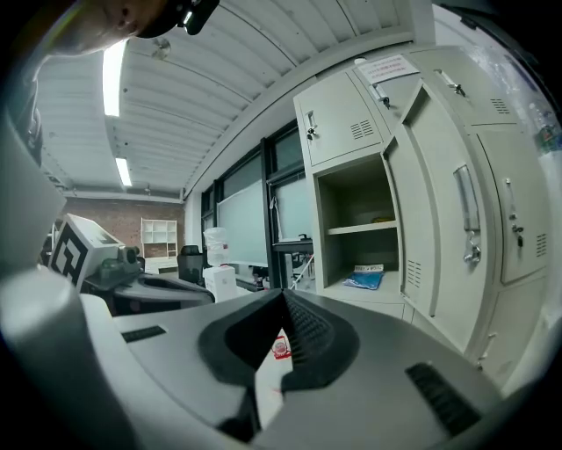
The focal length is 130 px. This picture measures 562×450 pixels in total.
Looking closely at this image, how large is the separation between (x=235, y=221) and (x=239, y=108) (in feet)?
5.86

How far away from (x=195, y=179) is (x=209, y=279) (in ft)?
8.87

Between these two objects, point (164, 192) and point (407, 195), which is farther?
point (164, 192)

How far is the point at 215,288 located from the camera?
1263 mm

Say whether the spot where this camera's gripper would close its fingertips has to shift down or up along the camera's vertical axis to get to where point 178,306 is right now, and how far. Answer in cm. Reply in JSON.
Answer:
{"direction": "down", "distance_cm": 2.6}

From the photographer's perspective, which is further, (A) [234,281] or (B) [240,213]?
(B) [240,213]

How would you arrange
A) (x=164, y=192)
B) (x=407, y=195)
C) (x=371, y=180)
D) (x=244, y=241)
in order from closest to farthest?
1. (x=407, y=195)
2. (x=371, y=180)
3. (x=244, y=241)
4. (x=164, y=192)

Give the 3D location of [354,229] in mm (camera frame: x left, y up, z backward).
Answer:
(-244, -17, -430)

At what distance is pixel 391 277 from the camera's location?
1.373 feet

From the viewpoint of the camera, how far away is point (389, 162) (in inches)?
12.13

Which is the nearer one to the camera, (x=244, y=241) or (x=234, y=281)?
(x=234, y=281)

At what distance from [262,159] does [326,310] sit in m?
1.95

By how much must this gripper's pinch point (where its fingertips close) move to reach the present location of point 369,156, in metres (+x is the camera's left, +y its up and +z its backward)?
(-0.278, 0.269, -0.247)

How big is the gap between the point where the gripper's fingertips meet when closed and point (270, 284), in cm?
164.3

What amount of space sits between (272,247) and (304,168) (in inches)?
38.46

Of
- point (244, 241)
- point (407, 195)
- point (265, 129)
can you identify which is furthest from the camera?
point (244, 241)

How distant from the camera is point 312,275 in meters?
1.50

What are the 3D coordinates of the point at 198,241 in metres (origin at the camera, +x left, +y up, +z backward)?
(2.251, -0.433, -3.169)

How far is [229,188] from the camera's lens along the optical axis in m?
2.58

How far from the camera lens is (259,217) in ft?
6.01

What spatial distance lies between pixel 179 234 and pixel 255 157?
3.38 meters

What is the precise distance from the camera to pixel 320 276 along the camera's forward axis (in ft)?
1.47

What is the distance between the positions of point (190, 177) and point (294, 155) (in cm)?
313.8

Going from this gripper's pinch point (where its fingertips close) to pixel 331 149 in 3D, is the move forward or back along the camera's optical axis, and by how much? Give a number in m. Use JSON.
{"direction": "forward", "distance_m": 0.320}

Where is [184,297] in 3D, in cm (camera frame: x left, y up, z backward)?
(9.9, -7.3, -10.5)

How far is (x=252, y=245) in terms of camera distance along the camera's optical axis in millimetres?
1924

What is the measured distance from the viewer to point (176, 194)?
3616 mm
